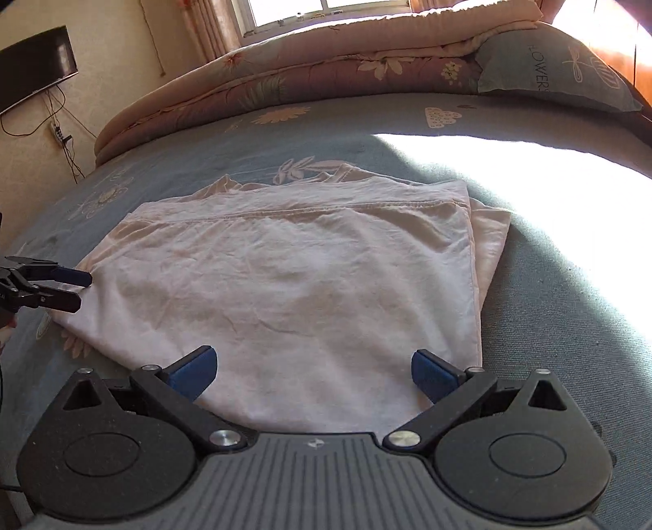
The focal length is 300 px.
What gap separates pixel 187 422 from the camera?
0.061 metres

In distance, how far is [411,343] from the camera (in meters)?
0.165

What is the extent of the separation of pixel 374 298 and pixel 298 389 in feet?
0.244

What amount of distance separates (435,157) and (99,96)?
2.289 m

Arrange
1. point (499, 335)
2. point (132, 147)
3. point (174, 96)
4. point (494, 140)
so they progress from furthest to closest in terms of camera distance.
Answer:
point (132, 147), point (174, 96), point (494, 140), point (499, 335)

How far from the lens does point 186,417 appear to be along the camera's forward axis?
6.4 cm

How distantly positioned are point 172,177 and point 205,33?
2283mm

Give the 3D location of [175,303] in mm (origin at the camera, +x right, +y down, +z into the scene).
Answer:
(-120, 19, 244)

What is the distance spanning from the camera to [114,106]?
1.572 meters

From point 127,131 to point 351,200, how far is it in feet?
4.232

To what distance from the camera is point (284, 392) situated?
164 mm

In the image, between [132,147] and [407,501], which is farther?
[132,147]

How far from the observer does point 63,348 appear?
238 millimetres

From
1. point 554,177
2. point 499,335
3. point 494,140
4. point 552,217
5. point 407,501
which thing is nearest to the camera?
point 407,501

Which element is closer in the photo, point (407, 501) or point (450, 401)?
point (407, 501)

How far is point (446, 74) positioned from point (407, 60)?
0.366 ft

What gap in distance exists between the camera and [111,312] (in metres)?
0.259

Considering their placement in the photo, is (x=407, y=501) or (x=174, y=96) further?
(x=174, y=96)

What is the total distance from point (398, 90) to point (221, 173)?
53.0 cm

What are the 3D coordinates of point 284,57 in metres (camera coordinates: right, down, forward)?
(-0.086, -0.644, 0.700)

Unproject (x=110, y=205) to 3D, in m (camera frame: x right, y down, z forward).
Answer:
(-0.434, -0.162, 0.527)

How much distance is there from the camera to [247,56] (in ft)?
2.372

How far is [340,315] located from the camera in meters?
0.191
